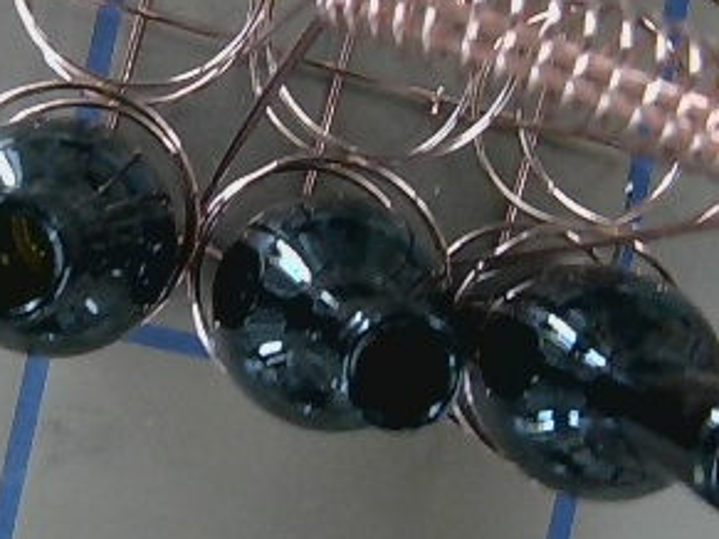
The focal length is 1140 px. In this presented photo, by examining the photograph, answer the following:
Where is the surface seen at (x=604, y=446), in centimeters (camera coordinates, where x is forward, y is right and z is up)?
(32.4, 6.6, -4.8)

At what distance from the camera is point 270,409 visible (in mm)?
331

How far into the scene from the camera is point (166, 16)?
46.9 centimetres

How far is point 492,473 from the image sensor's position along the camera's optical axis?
506mm

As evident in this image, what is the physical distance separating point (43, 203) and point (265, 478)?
286 mm

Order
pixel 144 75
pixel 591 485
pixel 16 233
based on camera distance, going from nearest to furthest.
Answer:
pixel 16 233, pixel 591 485, pixel 144 75

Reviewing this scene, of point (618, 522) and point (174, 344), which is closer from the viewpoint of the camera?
point (174, 344)

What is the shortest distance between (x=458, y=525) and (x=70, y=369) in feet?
0.592

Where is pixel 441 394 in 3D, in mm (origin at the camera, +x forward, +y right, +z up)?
(242, 17, -26)

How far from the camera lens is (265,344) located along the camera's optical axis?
1.049 feet

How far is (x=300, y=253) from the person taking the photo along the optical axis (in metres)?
0.321

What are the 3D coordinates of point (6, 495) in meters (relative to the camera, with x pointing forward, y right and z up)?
(0.473, -0.150, -0.096)

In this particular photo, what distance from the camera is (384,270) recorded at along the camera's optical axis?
318 mm

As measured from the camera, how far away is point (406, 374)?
0.241 meters

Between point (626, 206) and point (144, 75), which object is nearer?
point (144, 75)

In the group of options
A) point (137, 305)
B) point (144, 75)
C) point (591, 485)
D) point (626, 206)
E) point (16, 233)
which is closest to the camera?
point (16, 233)

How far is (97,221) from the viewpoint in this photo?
0.964 feet

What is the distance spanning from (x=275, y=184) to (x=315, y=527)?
0.149 meters

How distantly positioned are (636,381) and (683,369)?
0.012 m

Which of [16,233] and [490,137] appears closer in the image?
[16,233]

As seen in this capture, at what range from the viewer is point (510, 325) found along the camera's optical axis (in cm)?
35.7

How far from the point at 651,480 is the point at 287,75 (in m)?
0.230
